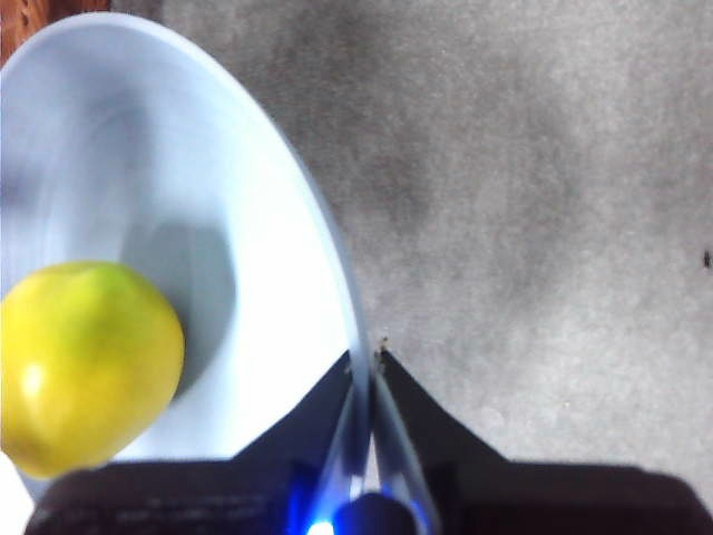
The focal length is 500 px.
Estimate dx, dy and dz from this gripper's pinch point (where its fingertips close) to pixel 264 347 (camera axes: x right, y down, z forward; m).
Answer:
(-0.034, -0.003, 0.043)

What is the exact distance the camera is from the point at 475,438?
8.7cm

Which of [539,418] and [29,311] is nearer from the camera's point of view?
[29,311]

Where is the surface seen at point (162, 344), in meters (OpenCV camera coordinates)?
(-0.069, 0.027, 0.171)

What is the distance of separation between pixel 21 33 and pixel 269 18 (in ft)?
0.38

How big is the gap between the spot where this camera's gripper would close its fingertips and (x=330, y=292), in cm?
3.2

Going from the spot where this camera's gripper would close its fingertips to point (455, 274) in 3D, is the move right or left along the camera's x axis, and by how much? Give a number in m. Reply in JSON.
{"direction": "right", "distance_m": 0.036}

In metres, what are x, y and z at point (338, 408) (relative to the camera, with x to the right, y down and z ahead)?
(-0.005, 0.027, 0.097)

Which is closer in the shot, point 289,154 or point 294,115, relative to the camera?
point 289,154

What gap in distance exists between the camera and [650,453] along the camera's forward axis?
6.92 inches

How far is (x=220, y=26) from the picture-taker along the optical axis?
0.26m

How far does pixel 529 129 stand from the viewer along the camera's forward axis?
0.618ft

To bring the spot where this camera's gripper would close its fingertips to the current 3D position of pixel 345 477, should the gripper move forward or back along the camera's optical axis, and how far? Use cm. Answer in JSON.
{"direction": "back", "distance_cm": 1.9}

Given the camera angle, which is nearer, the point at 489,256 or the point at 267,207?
the point at 267,207

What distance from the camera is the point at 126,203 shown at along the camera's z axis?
0.19 m

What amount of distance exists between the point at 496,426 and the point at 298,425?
0.438ft

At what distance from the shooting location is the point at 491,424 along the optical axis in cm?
20.3

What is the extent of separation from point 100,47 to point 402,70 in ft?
0.37

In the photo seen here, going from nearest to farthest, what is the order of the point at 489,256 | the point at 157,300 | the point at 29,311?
the point at 29,311, the point at 157,300, the point at 489,256

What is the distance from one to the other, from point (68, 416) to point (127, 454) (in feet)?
0.20

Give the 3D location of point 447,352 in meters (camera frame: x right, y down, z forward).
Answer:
(0.034, 0.036, 0.210)

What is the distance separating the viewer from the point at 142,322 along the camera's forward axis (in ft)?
0.55

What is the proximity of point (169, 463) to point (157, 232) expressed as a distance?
144 millimetres

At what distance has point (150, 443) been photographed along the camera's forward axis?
195 mm

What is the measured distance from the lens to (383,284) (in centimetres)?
22.2

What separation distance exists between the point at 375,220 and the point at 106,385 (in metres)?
0.12

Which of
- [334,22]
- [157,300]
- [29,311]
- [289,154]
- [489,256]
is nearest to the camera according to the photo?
[289,154]
